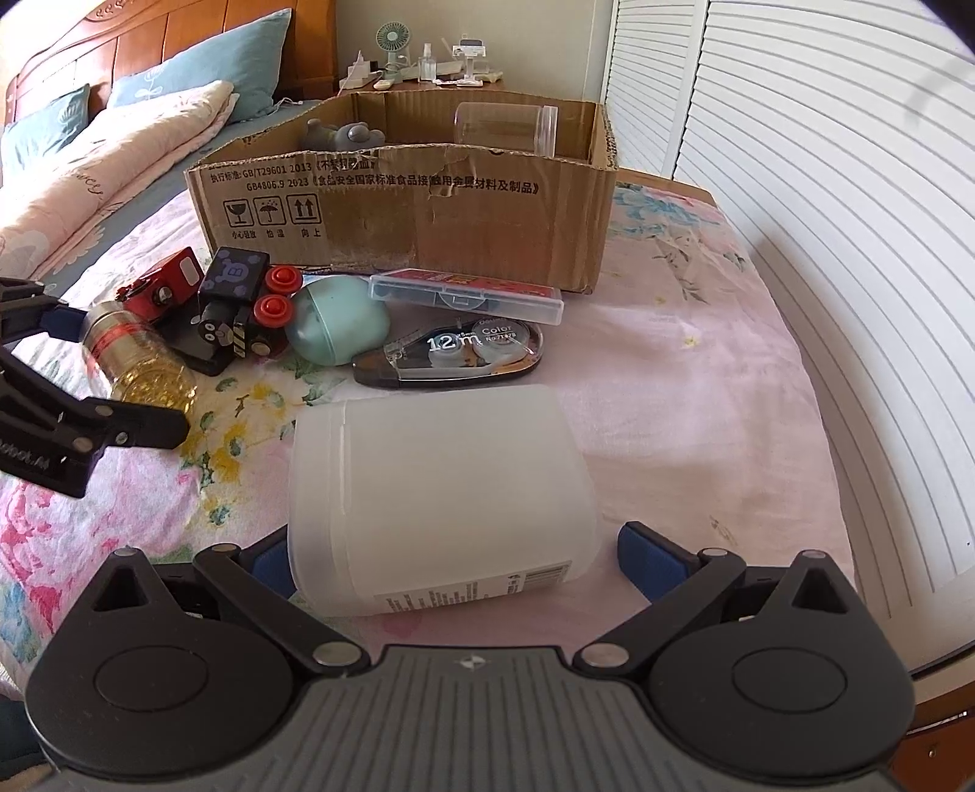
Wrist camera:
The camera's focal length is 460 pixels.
### How far is the frosted white jar located at (439,494) to the correction tape located at (457,357)? Tell me briefly.
About 9.2 centimetres, straight-line.

### Is the frosted white jar more than 10 centimetres wide, edge to edge? Answer yes or no.
no

